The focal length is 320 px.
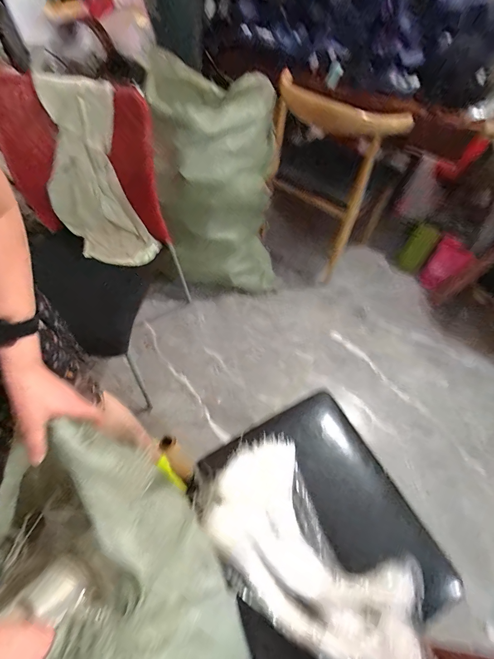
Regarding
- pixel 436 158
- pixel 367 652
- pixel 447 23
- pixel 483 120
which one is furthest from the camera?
pixel 436 158

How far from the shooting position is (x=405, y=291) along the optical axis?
1.622 meters

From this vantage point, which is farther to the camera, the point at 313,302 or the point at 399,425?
the point at 313,302

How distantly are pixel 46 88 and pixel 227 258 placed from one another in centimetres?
77.8

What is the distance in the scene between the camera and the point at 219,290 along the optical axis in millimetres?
1577

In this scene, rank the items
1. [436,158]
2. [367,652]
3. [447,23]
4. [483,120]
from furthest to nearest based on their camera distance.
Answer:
[436,158], [483,120], [447,23], [367,652]

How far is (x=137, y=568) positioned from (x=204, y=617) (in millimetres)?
168

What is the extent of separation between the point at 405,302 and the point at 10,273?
1.646 metres

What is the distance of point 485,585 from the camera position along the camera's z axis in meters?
1.016

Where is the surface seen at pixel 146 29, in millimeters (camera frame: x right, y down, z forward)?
(-569, -1703, 1809)

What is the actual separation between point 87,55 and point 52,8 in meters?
0.321

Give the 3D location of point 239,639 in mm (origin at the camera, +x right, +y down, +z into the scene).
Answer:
(-13, 523, 539)

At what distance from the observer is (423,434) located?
1240 millimetres

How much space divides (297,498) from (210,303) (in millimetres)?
1057

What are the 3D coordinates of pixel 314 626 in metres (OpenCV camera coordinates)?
(0.115, 0.504, 0.542)

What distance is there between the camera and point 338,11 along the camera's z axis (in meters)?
1.306

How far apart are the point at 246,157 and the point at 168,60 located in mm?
363

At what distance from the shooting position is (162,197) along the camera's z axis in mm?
1143

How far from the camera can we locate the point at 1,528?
495 millimetres

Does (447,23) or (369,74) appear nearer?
(447,23)

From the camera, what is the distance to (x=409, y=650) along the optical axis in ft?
1.652
